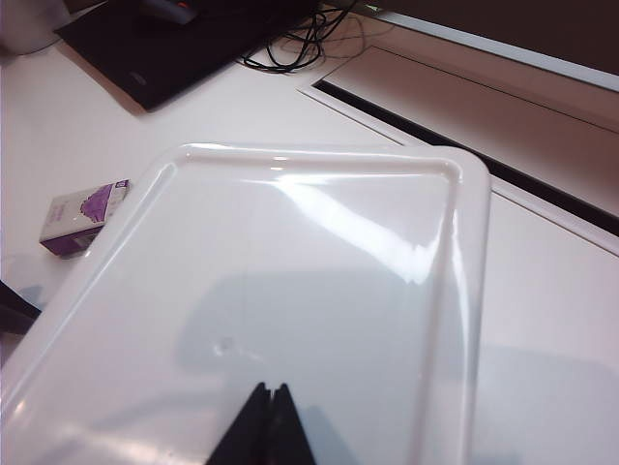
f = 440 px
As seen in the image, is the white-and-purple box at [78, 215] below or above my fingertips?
Above

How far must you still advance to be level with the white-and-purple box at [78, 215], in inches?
10.6 in

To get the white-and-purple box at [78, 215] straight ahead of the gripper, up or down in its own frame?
Down

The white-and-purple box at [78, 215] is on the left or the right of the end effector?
Left

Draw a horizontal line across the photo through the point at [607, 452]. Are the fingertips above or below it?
Above

